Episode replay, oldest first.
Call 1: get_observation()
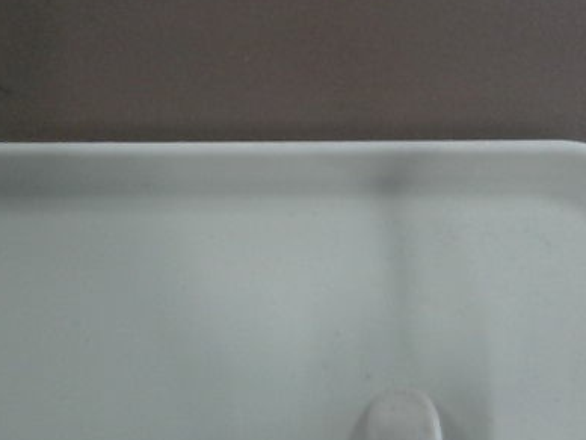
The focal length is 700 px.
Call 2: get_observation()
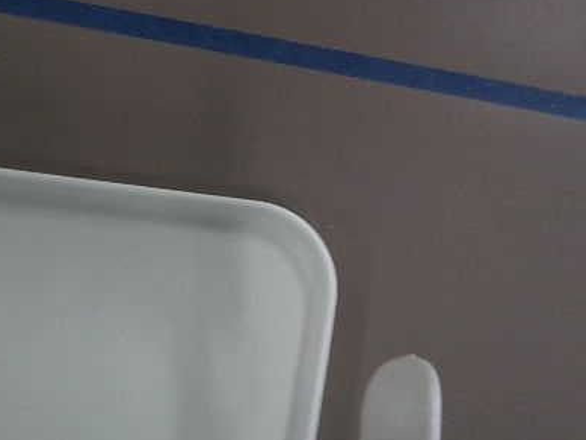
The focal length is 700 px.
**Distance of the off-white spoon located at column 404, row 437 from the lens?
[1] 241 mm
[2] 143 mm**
[2]

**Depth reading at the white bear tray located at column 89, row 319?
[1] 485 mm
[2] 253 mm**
[2]

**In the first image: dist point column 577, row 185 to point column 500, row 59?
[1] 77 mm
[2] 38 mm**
[2]

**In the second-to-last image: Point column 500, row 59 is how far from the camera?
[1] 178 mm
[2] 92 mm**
[1]

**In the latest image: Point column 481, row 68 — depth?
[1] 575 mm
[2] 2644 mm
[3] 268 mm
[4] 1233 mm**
[3]

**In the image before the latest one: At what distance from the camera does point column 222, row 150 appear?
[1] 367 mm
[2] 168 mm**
[2]

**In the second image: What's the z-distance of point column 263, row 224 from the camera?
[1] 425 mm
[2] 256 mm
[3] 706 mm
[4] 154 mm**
[2]

